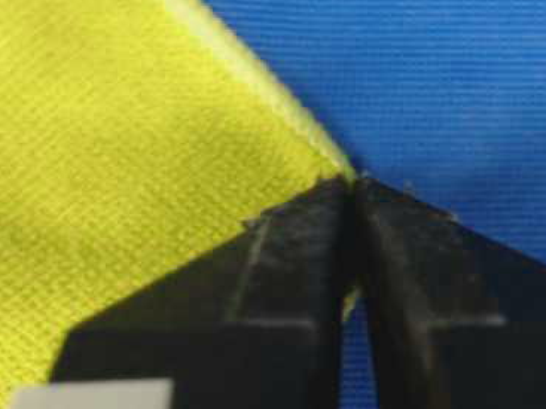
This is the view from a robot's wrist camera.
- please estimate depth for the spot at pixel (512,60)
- 16.7 centimetres
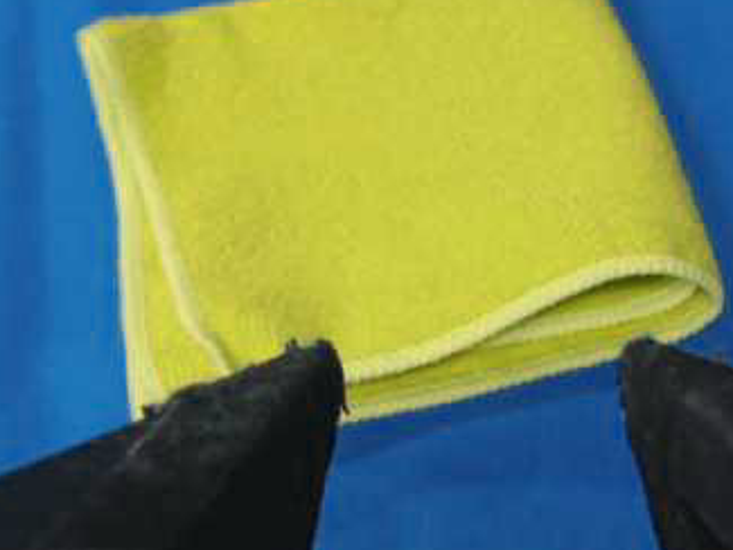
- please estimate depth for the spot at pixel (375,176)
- 37.2 centimetres
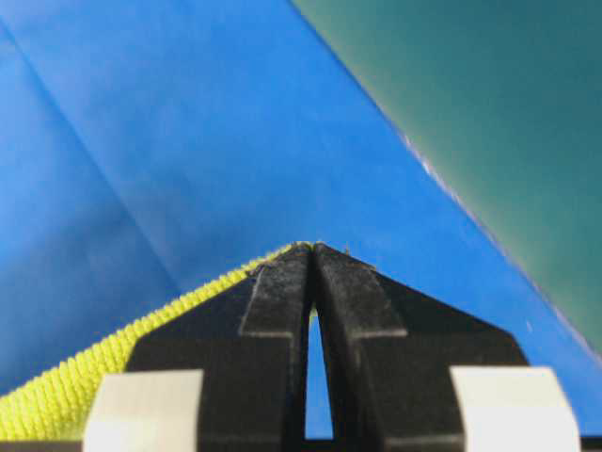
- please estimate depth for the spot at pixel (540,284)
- 35.5 centimetres
